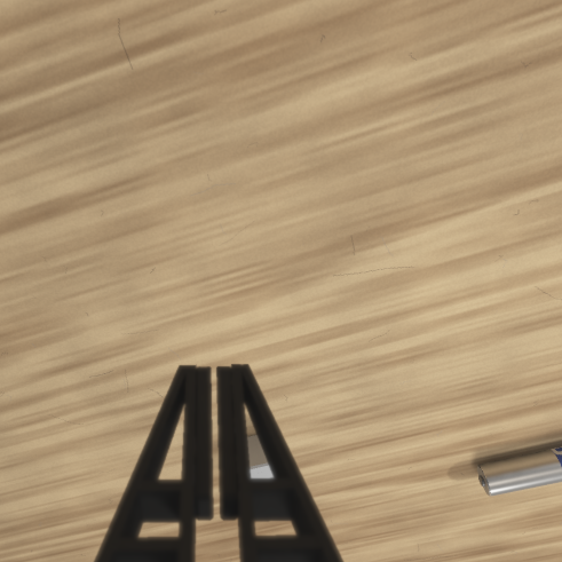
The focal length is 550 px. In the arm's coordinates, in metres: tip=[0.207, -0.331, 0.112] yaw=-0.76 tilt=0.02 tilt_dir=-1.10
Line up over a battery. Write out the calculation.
Battery: pixel (541, 468)
Going straight down, the gripper lands at: (203, 148)
Offset right in the picture ≈ 0.148 m
Offset up in the picture ≈ -0.147 m
Picture right, in the arm's axes = (cos(yaw), sin(yaw)) = (cos(-0.76), sin(-0.76)) = (0.725, -0.689)
Picture up, in the arm's axes = (-sin(yaw), cos(yaw)) = (0.689, 0.725)
Move = offset right × picture right + offset up × picture up = 0.148 × (0.725, -0.689) + (-0.147) × (0.689, 0.725) = (0.006, -0.209) m
Target = tip + move = (0.207, -0.331) + (0.006, -0.209) = (0.213, -0.540) m
Length of the move = √(0.006² + (-0.209)²) = 0.209 m
Lined up to begin with (within 0.02 m)? 0.209 ≥ 0.02, so no
